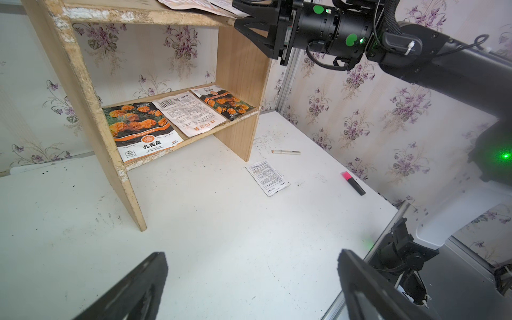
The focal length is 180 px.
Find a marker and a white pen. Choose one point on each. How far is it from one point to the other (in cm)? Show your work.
Marker: pixel (345, 174), depth ≈ 75.6 cm
White pen: pixel (274, 151), depth ≈ 76.9 cm
Offset in the image plane ≈ 31.0 cm
Depth offset = 76.9 - 75.6 = 1.3 cm
Total distance = √(offset in the image plane² + depth offset²) = √(31.0² + 1.3²) = 31.0 cm
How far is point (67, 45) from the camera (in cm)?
18.6
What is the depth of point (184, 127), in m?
0.412
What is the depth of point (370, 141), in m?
0.779
